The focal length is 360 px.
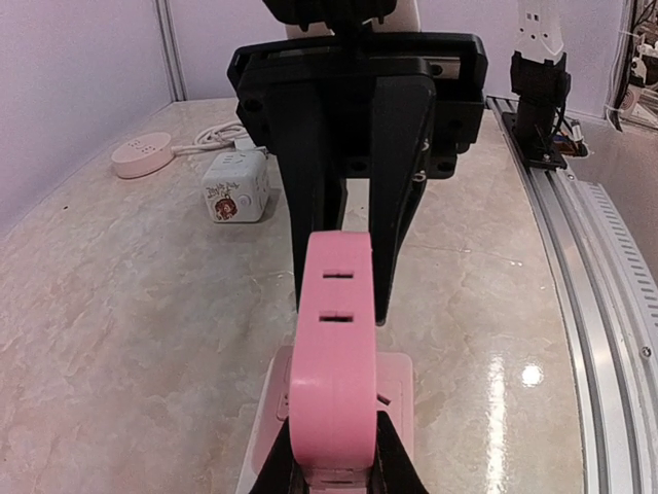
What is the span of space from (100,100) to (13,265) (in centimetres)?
40.0

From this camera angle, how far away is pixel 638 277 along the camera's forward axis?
0.899ft

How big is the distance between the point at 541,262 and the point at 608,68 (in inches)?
23.55

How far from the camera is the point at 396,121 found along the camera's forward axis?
109 mm

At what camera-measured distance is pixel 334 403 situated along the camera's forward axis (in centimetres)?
6.1

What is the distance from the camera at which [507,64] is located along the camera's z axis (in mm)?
627

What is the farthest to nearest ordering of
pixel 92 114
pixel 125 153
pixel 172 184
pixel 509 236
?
pixel 92 114 → pixel 125 153 → pixel 172 184 → pixel 509 236

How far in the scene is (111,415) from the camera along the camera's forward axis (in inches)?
8.27

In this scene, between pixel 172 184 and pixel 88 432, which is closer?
pixel 88 432

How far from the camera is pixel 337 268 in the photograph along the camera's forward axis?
84 mm

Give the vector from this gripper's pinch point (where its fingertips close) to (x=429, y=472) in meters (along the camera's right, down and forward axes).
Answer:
(0.057, 0.081, 0.086)

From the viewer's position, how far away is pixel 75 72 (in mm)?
504

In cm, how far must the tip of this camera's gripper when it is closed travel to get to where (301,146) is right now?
8.7

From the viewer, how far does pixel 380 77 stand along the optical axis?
112 millimetres

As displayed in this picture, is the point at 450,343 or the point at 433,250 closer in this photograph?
the point at 450,343

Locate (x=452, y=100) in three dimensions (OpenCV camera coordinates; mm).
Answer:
(48, -58, 129)

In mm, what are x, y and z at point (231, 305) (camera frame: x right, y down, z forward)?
(-81, 47, 289)

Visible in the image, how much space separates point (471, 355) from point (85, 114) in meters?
0.730

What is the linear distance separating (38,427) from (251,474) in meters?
0.193

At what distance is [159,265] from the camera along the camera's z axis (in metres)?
0.330

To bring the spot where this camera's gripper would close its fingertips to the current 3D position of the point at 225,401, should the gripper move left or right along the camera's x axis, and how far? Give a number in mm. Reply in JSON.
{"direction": "left", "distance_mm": 71}

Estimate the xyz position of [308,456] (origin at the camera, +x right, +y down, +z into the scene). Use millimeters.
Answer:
(-4, 40, 62)

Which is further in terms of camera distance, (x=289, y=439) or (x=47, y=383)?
(x=47, y=383)

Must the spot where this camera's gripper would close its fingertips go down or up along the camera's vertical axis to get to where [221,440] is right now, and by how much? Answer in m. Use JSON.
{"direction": "down", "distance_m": 0.072}

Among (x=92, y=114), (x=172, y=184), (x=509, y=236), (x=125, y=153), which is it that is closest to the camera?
(x=509, y=236)

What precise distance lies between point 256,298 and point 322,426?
0.788ft

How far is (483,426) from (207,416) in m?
0.180
